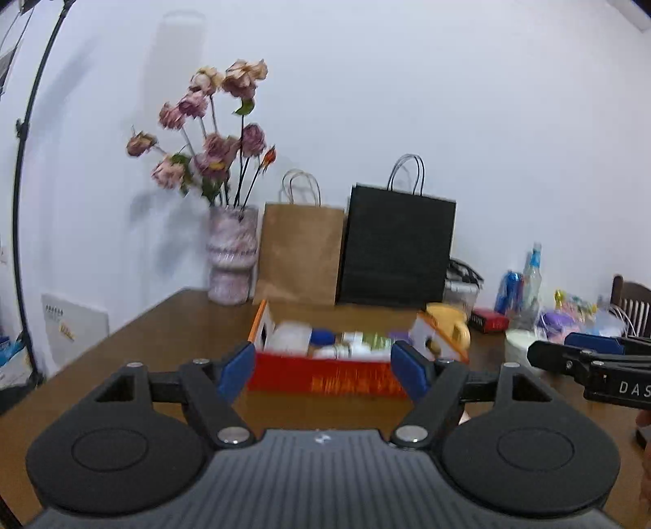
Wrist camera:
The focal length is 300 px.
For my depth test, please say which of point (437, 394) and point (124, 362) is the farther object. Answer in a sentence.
Of point (437, 394) and point (124, 362), the more distant from the viewpoint is point (124, 362).
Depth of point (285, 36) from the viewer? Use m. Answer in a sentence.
Point (285, 36) lies at roughly 0.689 m from the camera.
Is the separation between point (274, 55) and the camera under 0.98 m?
yes
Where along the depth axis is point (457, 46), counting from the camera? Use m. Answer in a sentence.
Relative to the camera, point (457, 46) sits at a depth of 0.679 m.
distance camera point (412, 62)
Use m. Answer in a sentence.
The distance from the camera to point (412, 62) is 0.700 m.
